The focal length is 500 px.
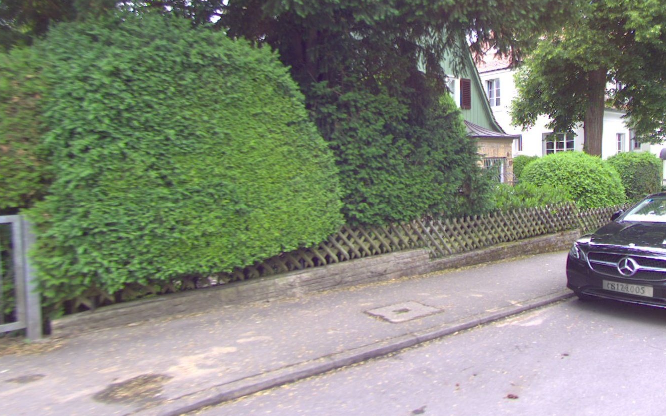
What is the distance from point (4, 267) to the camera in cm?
500

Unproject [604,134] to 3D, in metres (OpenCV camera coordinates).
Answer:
(11.31, -2.94, 19.83)

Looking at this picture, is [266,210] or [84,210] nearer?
[84,210]

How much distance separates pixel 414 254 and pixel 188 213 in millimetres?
3699

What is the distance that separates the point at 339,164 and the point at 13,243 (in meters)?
3.67

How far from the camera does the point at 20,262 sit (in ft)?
15.4

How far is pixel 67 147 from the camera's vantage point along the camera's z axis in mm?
4568

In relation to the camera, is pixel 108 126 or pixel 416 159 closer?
pixel 108 126

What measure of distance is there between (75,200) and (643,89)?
20314 mm

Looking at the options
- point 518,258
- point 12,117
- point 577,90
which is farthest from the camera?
point 577,90

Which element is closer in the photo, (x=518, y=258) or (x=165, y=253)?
(x=165, y=253)

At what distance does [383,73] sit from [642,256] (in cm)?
416

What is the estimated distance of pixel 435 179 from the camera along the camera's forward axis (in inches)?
307

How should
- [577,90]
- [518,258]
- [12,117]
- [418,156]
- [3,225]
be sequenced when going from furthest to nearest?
[577,90] → [518,258] → [418,156] → [3,225] → [12,117]

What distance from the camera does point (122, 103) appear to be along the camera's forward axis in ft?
15.6

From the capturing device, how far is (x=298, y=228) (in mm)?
6021

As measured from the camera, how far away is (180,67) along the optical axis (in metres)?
5.00

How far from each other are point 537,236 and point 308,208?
5.74 meters

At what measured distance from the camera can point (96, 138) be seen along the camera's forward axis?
4.68 m

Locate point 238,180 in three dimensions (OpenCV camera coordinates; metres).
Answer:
(-1.03, -0.30, 5.50)

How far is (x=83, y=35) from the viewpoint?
16.7 ft

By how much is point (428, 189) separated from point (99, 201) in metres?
4.69

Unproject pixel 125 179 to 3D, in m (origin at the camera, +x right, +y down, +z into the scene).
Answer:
(-1.95, -0.26, 4.80)
